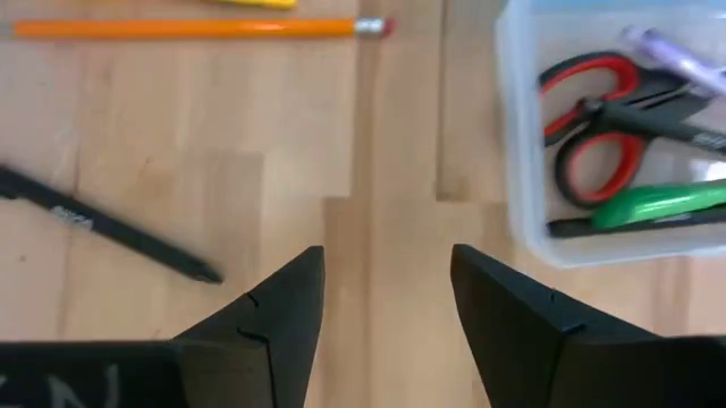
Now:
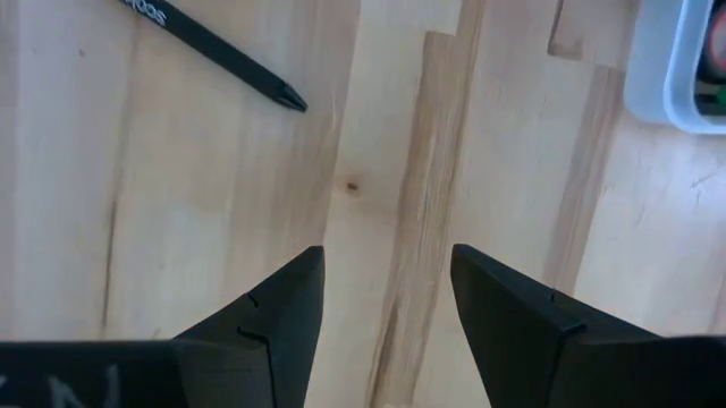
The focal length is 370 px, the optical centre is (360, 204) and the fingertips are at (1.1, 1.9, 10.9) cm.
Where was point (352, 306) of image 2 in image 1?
out of view
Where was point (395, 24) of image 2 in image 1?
[294, 196]
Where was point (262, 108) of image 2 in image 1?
[183, 285]
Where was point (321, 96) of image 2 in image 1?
[235, 269]
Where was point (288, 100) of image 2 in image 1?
[206, 276]
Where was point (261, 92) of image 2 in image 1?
[181, 272]
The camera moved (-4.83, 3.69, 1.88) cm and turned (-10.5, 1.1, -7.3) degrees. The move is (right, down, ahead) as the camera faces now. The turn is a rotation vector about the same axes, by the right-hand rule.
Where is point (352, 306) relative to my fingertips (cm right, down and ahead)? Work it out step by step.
In image 1: out of view, so can't triangulate
Estimated depth ≈ 18.1 cm
Right of the camera = (x - centre x) · depth / focal length = (352 - 360) · 18.1 / 370 = -0.4 cm
Down from the camera = (y - centre y) · depth / focal length = (306 - 204) · 18.1 / 370 = 5.0 cm
Offset = (right, down, depth) - fingertips = (-0.4, 5.0, 18.1) - (1.1, 1.9, 10.9) = (-1.5, 3.1, 7.2) cm
Between the fingers? no
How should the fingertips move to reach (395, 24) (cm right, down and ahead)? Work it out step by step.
In image 1: (294, 196)
Lens distortion: small
Corrected for the turn = (294, 196) rotated by (10.5, -1.1, 7.3) degrees = (291, 118)
Shift in x = 291 - 395 = -104 px
Pixels from centre = 291 - 360 = -69 px
Depth = (focal length · move right - pixels from centre · move ahead) / shift = (370 · (-4.83) - (-69) · 1.88) / (-104) = (-1787.1 - (-129.72)) / (-104) = -1657.38 / (-104) = 15.9 cm
Right of the camera = (x - centre x) · depth / focal length = (395 - 360) · 15.9 / 370 = 1.5 cm
Down from the camera = (y - centre y) · depth / focal length = (24 - 204) · 15.9 / 370 = -7.7 cm
Offset = (right, down, depth) - fingertips = (1.5, -7.7, 15.9) - (1.1, 1.9, 10.9) = (0.4, -9.6, 5.0) cm
Between the fingers? no
